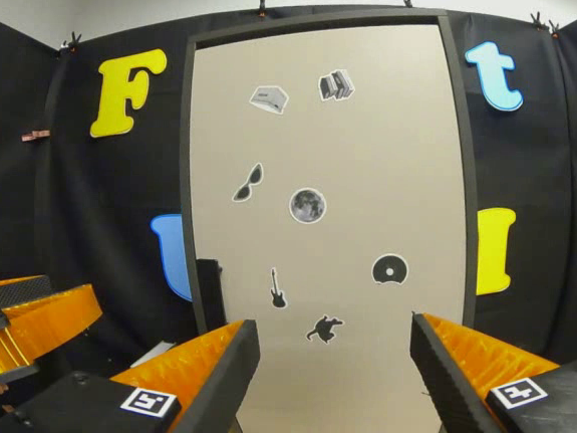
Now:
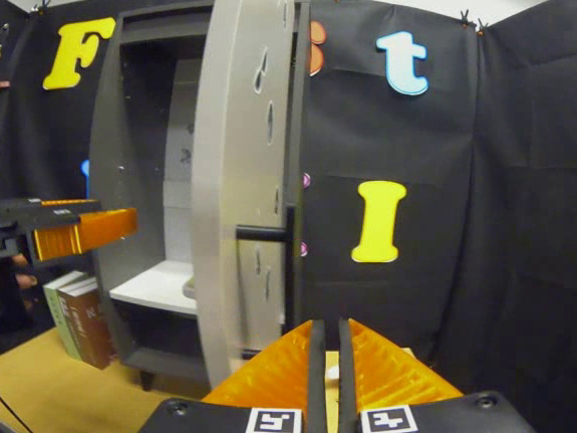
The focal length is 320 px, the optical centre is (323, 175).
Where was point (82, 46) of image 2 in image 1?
[130, 85]
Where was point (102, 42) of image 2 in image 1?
[154, 78]
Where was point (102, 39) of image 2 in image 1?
[153, 75]
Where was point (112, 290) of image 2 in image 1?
hidden
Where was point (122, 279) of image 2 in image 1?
hidden
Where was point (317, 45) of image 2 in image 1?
hidden
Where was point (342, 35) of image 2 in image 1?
hidden
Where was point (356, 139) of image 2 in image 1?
hidden
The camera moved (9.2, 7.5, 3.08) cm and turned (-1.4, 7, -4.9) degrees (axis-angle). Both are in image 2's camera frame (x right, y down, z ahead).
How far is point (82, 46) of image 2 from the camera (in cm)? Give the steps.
Match in image 1: (130, 85)
Lens distortion: too large to triangulate
Estimated depth ≈ 77.5 cm
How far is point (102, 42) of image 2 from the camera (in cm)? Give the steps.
Match in image 1: (154, 78)
Lens distortion: too large to triangulate
Estimated depth ≈ 78.7 cm
